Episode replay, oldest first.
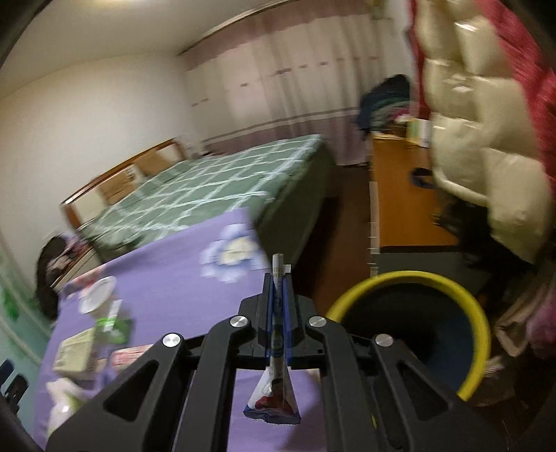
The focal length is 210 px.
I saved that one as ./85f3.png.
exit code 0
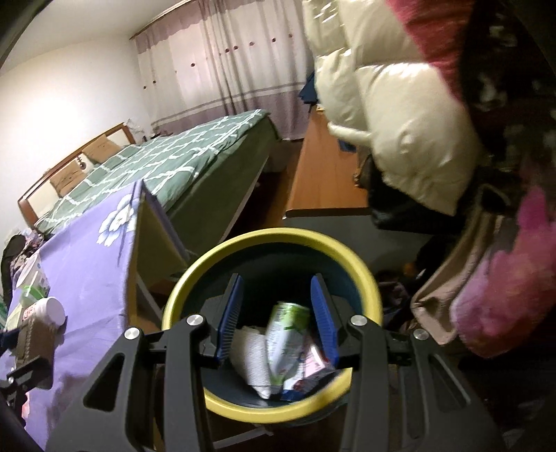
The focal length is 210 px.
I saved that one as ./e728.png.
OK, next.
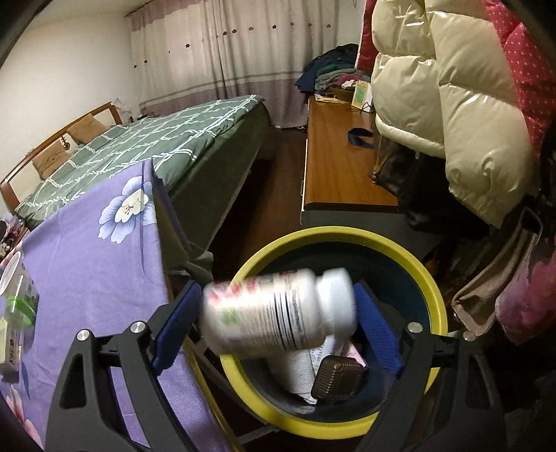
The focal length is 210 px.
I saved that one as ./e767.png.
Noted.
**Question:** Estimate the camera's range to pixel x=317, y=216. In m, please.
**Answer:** approximately 0.520 metres

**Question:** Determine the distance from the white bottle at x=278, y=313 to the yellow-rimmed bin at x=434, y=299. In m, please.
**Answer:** approximately 0.185 metres

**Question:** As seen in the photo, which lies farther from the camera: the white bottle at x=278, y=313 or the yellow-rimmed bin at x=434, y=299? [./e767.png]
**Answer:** the yellow-rimmed bin

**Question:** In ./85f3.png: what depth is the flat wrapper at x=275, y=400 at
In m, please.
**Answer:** approximately 0.087 metres

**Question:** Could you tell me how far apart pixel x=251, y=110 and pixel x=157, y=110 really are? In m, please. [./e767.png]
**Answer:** approximately 2.114 metres

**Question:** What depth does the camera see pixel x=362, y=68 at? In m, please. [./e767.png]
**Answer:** approximately 0.378 metres

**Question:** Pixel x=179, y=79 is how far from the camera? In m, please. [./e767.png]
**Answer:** approximately 2.229 metres

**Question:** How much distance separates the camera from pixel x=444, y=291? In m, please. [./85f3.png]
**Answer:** approximately 0.233 metres

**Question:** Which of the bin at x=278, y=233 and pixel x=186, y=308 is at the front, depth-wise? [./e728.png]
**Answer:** pixel x=186, y=308

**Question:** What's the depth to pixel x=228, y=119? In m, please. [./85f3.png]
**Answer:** approximately 2.944 metres

